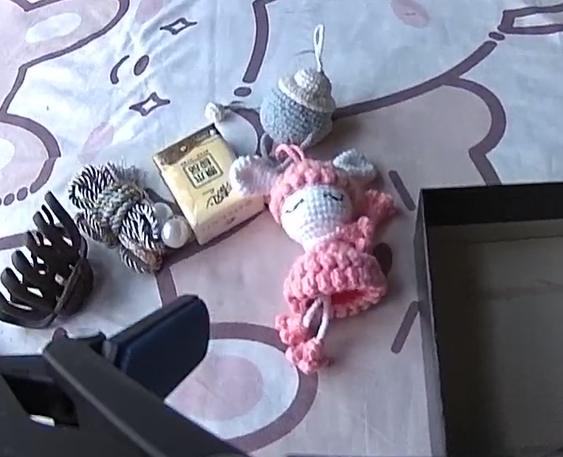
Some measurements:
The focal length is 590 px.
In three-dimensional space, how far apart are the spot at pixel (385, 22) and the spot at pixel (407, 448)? 36.8 cm
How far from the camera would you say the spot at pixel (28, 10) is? 60.4 cm
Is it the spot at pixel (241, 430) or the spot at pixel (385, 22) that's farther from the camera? The spot at pixel (385, 22)
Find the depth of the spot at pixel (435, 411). 30.5 cm
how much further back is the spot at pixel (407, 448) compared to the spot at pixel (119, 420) 26.4 cm
